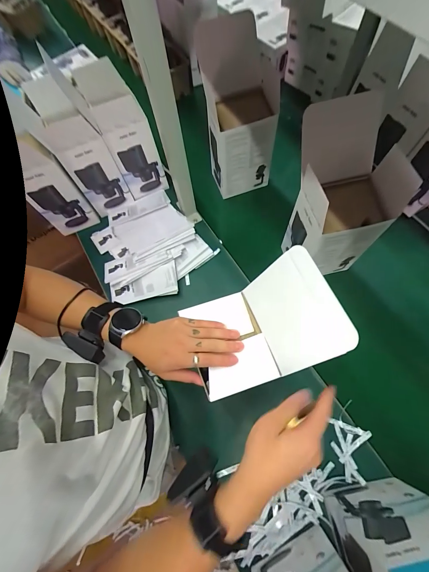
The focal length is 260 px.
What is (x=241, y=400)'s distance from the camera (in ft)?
1.889

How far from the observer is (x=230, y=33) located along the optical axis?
2.938 feet

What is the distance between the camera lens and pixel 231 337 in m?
0.401

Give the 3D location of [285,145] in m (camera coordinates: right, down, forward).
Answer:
(0.267, -0.524, 0.962)

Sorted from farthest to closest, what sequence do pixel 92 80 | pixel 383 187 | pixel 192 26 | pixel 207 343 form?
pixel 192 26, pixel 92 80, pixel 383 187, pixel 207 343

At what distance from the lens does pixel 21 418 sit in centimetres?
23.8

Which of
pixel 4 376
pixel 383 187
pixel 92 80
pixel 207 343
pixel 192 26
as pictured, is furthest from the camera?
pixel 192 26

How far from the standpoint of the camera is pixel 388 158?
0.473 metres

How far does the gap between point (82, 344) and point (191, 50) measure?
43.95 inches

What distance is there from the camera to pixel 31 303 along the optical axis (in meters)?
0.413

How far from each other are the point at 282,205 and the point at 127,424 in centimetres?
73.2

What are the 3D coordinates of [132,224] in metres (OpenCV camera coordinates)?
(-0.239, -0.179, 0.753)

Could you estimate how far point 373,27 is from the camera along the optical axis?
598mm

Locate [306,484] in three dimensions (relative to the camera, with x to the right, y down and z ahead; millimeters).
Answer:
(184, 400, 517)

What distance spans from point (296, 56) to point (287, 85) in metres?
0.135

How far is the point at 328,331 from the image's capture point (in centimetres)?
32.1

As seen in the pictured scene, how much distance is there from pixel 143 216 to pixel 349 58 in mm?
737

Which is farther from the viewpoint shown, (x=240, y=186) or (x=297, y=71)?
(x=297, y=71)

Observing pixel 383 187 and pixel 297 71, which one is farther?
pixel 297 71

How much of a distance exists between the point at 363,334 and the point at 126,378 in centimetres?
61.0

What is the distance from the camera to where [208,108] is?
1.997 ft

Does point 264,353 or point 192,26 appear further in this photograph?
point 192,26

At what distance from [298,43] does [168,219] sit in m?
0.721
